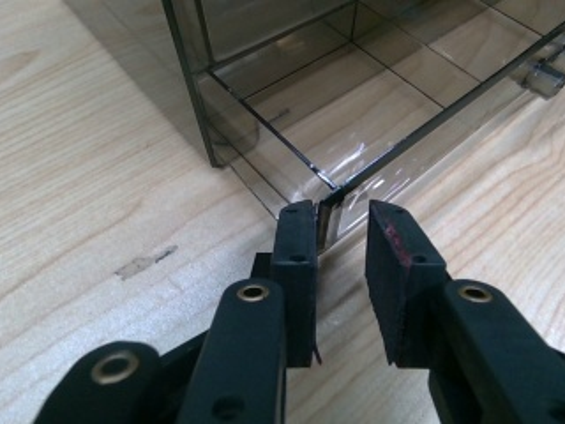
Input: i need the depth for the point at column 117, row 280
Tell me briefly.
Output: I'd say 15.7 cm.
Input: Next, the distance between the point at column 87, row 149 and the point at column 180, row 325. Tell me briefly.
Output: Best guess: 10.0 cm.
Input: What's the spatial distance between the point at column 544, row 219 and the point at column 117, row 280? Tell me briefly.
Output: Approximately 20.3 cm.
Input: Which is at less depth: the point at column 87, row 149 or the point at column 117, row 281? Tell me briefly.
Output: The point at column 117, row 281, I think.
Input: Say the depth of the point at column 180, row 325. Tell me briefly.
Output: It's roughly 14.6 cm from the lens.
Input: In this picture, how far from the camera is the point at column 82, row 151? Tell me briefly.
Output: Close to 18.7 cm.
